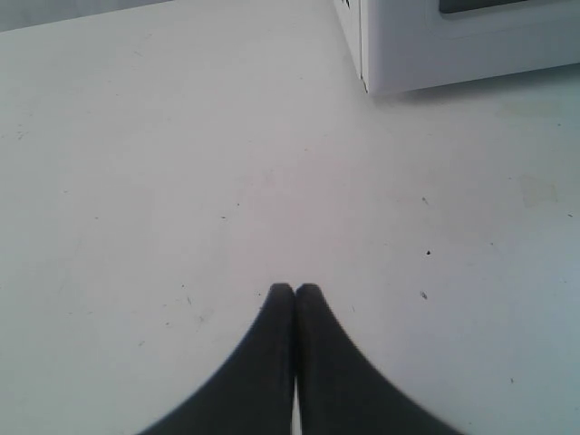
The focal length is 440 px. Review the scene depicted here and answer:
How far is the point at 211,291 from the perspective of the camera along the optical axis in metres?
0.30

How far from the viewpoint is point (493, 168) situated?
0.35m

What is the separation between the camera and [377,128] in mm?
411

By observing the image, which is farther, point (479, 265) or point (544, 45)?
point (544, 45)

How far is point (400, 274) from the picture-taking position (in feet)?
0.95

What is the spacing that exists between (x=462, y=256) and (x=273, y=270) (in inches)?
4.93

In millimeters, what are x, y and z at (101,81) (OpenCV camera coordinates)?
(-223, -139, 538)

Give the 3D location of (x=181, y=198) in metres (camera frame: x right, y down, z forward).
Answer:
(-0.089, 0.001, 0.371)

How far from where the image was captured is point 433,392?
0.23 metres

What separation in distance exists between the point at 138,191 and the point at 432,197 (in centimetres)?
24.3

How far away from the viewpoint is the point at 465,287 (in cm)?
27.5

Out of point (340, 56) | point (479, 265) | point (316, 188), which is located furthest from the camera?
point (340, 56)

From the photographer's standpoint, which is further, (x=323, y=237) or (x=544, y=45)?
(x=544, y=45)

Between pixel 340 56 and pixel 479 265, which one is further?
pixel 340 56

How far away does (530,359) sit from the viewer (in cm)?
23.6

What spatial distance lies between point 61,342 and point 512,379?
0.855ft

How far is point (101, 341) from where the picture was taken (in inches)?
10.89

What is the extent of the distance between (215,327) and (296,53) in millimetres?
364

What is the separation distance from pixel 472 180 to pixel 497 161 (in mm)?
32

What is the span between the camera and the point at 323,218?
33.6cm

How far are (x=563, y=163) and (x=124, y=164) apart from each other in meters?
0.37

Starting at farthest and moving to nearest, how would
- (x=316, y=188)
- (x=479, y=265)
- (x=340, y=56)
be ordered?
(x=340, y=56) > (x=316, y=188) > (x=479, y=265)

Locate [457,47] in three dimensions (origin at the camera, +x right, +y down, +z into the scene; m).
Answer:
(0.149, -0.132, 0.397)
